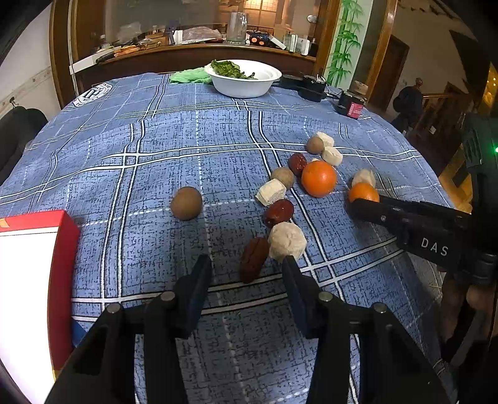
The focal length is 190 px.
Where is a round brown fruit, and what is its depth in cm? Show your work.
Position in the image: (185, 205)
Opposite edges: (178, 218), (196, 189)
Apparent span = sqrt((196 - 178)**2 + (218 - 189)**2) = 34 px
Actual span ~ 2.6 cm
Distance = focal length * actual span / apparent span = 190 * 2.6 / 34 = 14.5 cm
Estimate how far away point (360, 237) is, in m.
0.153
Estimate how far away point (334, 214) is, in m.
0.166
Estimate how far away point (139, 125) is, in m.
0.199
